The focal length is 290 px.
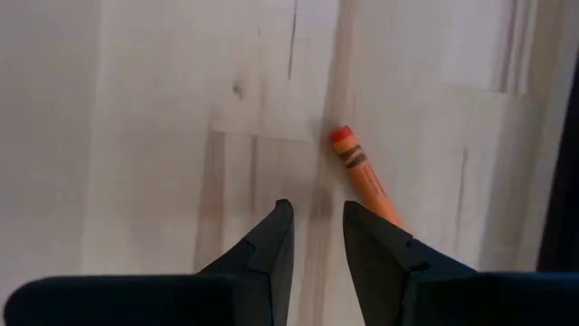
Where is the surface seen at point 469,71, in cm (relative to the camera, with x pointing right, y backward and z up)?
(6.6, -11.0, 3.5)

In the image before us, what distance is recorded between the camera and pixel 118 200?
11.0 centimetres

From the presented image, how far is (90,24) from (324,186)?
10.4 centimetres

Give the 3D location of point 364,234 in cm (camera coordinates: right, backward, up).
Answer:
(1.9, -8.2, -2.0)

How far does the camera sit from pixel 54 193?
109 millimetres

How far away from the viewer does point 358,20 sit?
0.108 m

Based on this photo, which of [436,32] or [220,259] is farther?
[436,32]

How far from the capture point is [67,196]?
109 mm

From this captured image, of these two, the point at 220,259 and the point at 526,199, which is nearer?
the point at 220,259

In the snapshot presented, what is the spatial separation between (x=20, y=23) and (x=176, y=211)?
0.287ft

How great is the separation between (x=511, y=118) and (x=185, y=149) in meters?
0.125

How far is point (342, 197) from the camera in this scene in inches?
4.42

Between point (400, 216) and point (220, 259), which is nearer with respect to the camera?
point (220, 259)

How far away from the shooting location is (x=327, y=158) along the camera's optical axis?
11.1 cm

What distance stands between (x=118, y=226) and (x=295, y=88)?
85 millimetres

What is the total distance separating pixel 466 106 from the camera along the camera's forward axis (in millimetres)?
111

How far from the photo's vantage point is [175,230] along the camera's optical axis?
111 millimetres

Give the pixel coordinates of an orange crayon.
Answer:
(364, 177)
